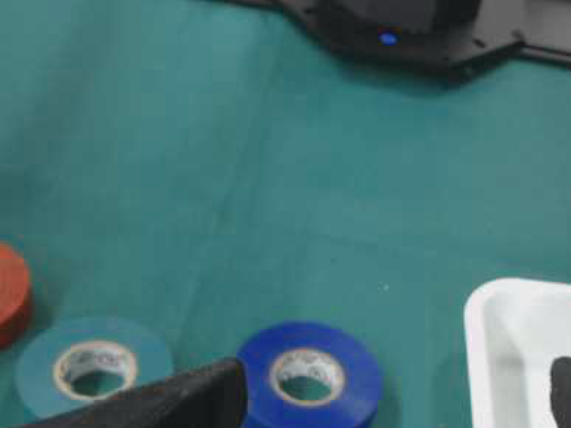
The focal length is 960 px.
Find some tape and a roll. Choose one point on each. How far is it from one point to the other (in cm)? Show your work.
Tape: at (282, 354), depth ≈ 46.8 cm
Roll: at (75, 350), depth ≈ 44.8 cm
Gap across the image ≈ 9.4 cm
Depth gap = 46.8 − 44.8 = 2.0 cm
Straight-line distance = √(gap across the image² + depth gap²) = √(9.4² + 2.0²) = 9.6 cm
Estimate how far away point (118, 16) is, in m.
0.664
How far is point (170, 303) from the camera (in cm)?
49.8
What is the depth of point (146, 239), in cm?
52.5
